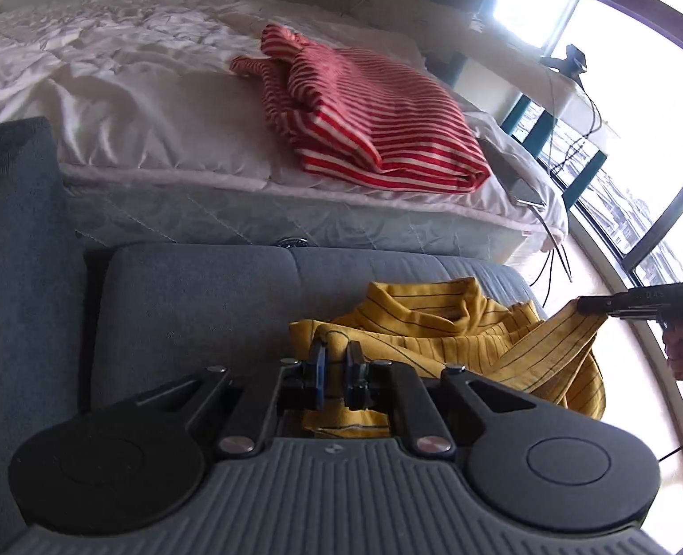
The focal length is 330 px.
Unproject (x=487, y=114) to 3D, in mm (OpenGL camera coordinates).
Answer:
(296, 329, -566)

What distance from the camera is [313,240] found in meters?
0.363

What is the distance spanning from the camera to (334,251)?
1.176 feet

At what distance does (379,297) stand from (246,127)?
177mm

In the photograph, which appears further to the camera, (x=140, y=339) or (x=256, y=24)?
(x=256, y=24)

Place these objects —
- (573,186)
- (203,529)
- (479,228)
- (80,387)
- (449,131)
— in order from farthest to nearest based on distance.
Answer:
1. (573,186)
2. (479,228)
3. (449,131)
4. (80,387)
5. (203,529)

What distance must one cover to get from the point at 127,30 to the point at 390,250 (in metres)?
0.695

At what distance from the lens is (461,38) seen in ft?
2.526

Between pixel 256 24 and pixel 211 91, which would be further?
pixel 256 24

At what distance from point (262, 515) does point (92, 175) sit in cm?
24.2

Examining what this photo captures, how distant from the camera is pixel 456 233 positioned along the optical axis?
450 mm

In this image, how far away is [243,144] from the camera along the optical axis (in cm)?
22.2

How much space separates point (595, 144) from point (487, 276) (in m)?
0.693

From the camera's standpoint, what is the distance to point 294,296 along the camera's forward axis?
0.303m

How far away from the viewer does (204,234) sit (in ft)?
0.983

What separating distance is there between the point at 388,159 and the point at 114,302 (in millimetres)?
259

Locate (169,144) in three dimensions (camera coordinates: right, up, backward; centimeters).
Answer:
(-12.1, 9.3, -19.6)

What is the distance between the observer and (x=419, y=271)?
0.385 meters

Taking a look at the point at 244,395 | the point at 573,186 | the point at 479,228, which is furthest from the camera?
the point at 573,186

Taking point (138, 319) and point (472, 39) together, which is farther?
point (472, 39)

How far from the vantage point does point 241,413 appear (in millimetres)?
71

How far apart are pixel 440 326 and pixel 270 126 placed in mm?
230

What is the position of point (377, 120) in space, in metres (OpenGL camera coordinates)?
(0.032, 0.138, -0.266)
